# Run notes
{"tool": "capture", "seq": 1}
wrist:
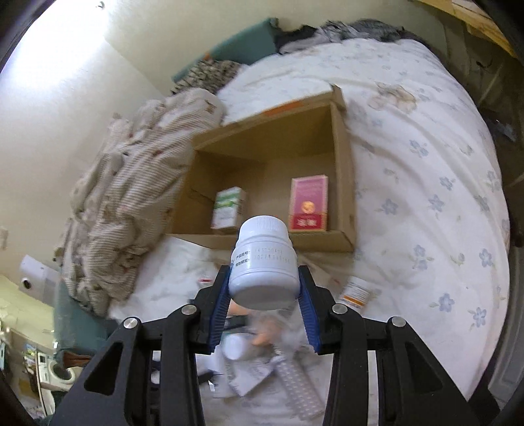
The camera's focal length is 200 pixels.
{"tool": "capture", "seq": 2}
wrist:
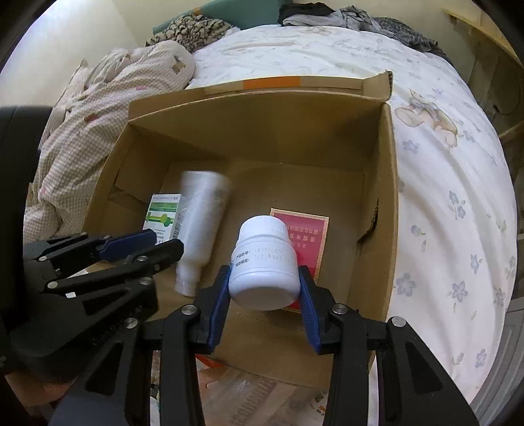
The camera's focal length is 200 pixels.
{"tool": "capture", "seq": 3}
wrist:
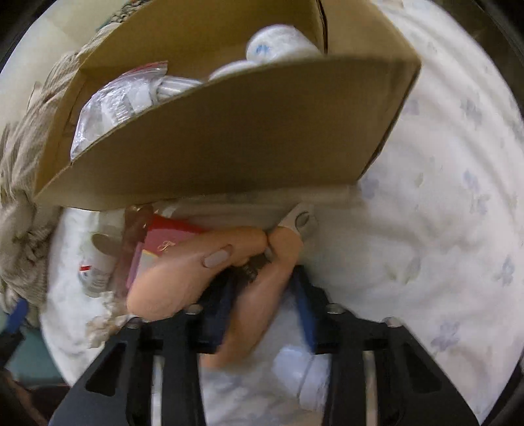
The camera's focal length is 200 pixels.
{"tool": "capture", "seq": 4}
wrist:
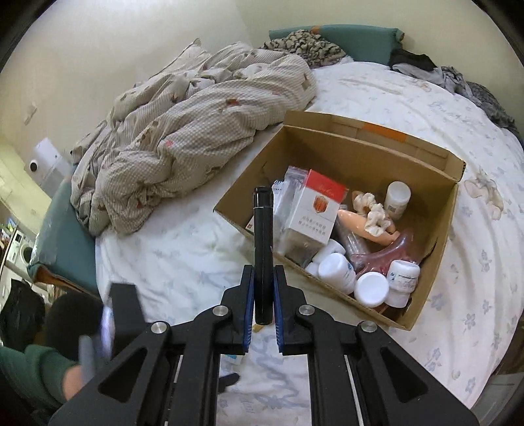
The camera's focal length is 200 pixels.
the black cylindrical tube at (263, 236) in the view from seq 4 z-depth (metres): 0.106
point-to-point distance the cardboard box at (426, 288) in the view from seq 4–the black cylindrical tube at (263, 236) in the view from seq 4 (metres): 0.173
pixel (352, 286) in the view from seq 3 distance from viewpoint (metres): 0.095
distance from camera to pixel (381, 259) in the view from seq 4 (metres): 0.217
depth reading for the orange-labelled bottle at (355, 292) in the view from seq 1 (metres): 0.201
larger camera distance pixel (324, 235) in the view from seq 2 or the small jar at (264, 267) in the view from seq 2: pixel (324, 235) in the view from seq 2
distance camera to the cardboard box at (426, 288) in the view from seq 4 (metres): 0.140
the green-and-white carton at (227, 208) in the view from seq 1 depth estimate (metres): 0.363
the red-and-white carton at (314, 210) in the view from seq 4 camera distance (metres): 0.254
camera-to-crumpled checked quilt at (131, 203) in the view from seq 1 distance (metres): 0.417
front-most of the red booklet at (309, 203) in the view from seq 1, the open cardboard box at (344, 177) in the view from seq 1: open cardboard box
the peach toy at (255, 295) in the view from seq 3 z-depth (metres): 0.095
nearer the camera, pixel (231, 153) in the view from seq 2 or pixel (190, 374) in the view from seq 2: pixel (190, 374) in the view from seq 2
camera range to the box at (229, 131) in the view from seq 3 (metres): 0.055
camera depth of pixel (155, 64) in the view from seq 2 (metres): 0.323
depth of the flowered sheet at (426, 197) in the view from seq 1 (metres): 0.205
